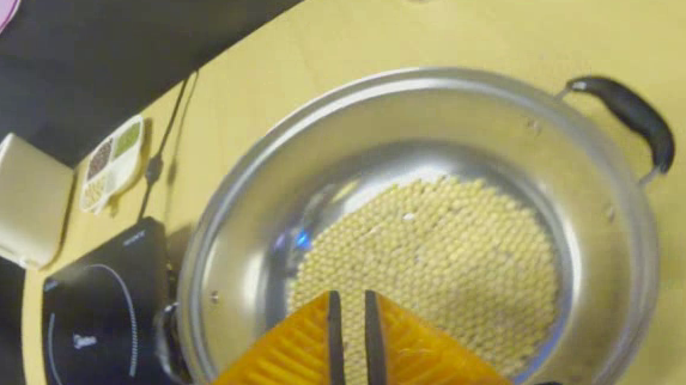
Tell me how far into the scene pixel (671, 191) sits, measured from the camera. 0.181 m.
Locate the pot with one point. (416, 140)
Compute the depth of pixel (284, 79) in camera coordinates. 0.419 m.
